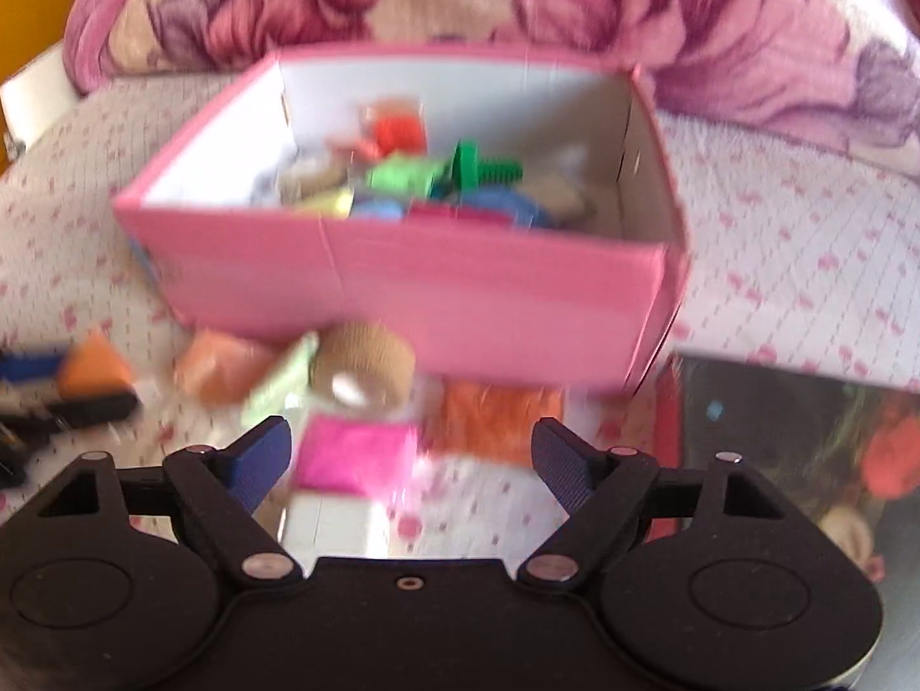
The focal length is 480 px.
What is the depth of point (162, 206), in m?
0.203
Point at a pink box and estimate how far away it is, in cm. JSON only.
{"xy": [409, 286], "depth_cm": 20.1}
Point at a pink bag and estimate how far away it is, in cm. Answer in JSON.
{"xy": [354, 457], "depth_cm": 21.6}
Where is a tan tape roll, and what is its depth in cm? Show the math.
Position in the image: (364, 367)
Edge pixels: (312, 356), (415, 379)
Size in the image = √((415 − 312)² + (379 − 356)²) = 106 px
Physical size ≈ 5.1 cm
Depth = focal length × physical size ÷ size in the image = 480 × 5.1 ÷ 106 = 23.1 cm
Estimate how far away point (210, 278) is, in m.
0.237
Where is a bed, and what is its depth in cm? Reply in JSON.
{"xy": [796, 260], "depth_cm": 27.8}
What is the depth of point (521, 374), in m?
0.229
